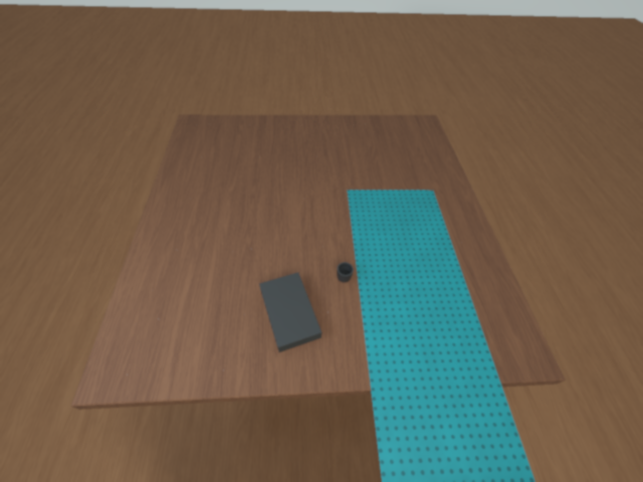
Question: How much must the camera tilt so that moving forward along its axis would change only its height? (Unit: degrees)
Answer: 38

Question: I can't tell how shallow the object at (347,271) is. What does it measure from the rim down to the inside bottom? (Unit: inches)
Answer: 0.9

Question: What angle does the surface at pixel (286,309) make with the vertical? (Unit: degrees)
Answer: 90

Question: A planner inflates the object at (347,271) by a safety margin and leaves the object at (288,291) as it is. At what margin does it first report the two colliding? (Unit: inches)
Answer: 3.0

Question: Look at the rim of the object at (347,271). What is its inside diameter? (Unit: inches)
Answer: 1.1

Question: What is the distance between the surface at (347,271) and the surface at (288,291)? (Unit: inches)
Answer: 5.3

